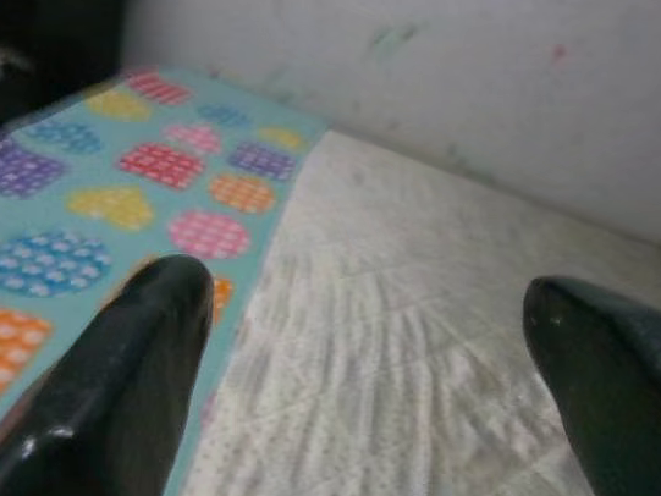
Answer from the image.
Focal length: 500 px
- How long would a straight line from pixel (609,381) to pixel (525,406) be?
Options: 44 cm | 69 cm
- 69 cm
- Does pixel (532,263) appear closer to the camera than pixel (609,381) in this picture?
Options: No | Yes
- No
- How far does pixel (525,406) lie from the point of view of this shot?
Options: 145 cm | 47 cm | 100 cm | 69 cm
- 69 cm
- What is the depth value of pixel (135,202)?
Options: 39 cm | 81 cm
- 81 cm
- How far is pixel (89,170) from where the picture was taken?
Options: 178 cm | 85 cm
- 85 cm
